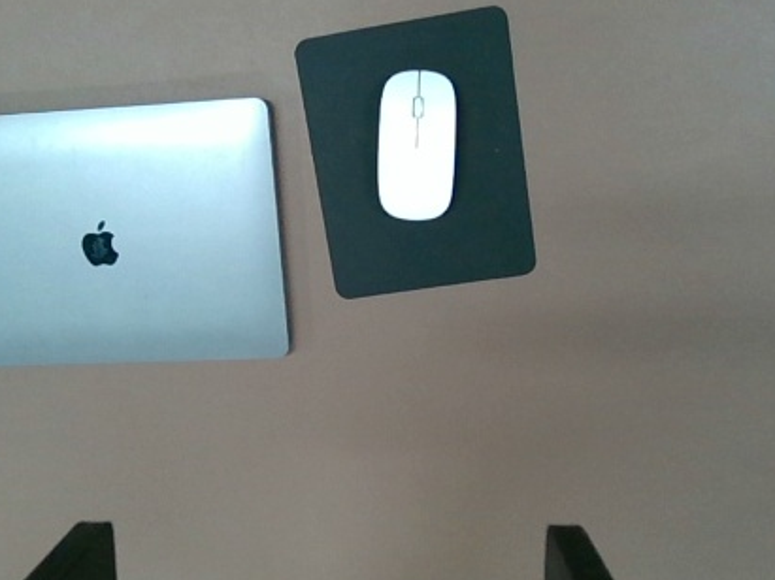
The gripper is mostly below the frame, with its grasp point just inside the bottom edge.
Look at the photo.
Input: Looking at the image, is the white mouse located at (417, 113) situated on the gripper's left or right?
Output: right
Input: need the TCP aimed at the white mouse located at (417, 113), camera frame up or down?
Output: up
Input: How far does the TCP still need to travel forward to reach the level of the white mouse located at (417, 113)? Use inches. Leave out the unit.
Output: 15.8
